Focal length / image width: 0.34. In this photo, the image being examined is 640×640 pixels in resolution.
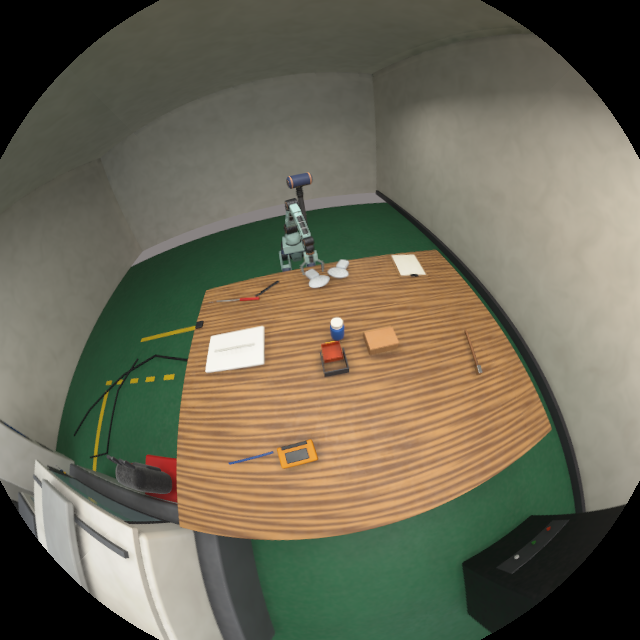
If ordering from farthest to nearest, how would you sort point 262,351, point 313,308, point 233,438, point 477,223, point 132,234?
point 132,234 > point 477,223 > point 313,308 > point 262,351 > point 233,438

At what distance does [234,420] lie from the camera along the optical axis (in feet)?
3.41

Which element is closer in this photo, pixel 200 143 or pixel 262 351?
pixel 262 351

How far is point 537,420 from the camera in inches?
29.04

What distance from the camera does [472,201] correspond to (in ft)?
7.05

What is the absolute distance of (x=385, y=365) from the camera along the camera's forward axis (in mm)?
1176

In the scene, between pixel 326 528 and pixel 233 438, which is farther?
pixel 233 438

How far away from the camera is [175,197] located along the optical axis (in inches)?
170.64

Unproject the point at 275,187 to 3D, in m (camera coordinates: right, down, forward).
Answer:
(-1.178, -3.507, 4.885)

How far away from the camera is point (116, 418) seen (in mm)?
1730

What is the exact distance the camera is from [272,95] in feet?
9.69

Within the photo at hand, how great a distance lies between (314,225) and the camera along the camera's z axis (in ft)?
13.47

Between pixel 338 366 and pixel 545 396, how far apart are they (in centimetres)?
251.0

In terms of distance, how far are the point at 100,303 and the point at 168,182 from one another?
3607 millimetres

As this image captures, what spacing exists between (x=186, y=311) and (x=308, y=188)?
14.484 ft

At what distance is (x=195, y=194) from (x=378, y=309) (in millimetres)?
5864

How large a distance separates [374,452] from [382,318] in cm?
84.3

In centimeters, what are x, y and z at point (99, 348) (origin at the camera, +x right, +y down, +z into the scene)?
(-426.5, 55.1, 257.7)

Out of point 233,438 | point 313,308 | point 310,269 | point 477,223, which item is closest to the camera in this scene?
point 233,438

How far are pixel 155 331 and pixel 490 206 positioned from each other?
504.6 centimetres

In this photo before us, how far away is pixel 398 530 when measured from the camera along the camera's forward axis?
1.02 metres

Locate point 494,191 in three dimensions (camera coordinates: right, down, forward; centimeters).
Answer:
(214.3, -157.8, 169.1)

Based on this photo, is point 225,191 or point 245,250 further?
point 225,191
